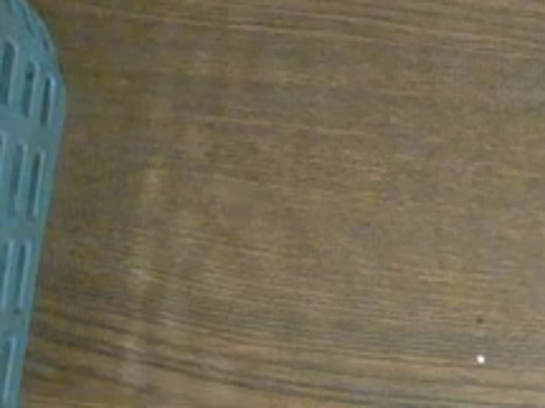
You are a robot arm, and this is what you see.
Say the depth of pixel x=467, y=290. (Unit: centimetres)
36.5 cm
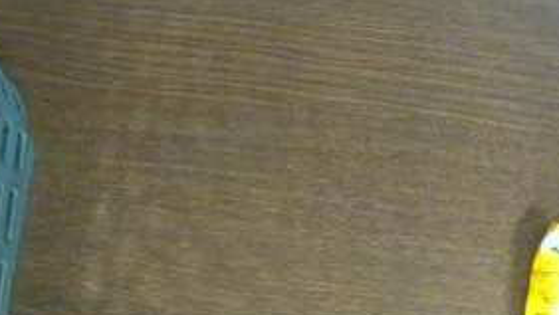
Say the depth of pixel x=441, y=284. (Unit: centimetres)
36.7 cm
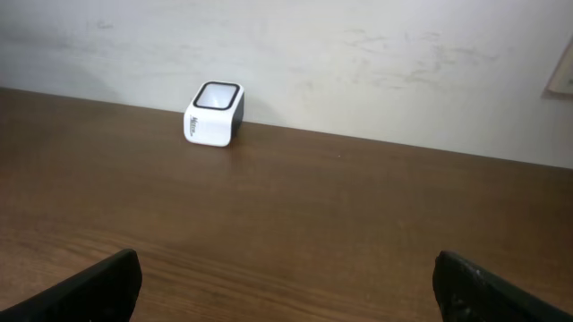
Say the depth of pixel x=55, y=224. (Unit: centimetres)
33.9 cm
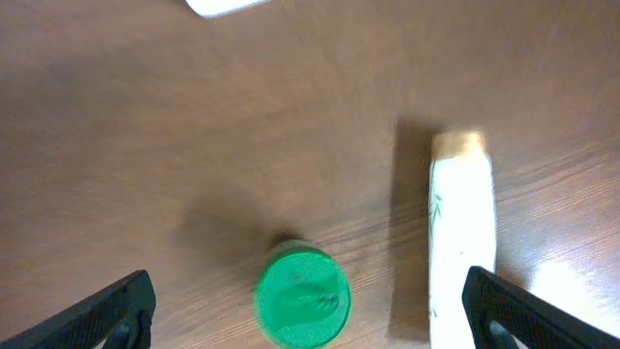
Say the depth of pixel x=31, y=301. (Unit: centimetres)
26.5 cm
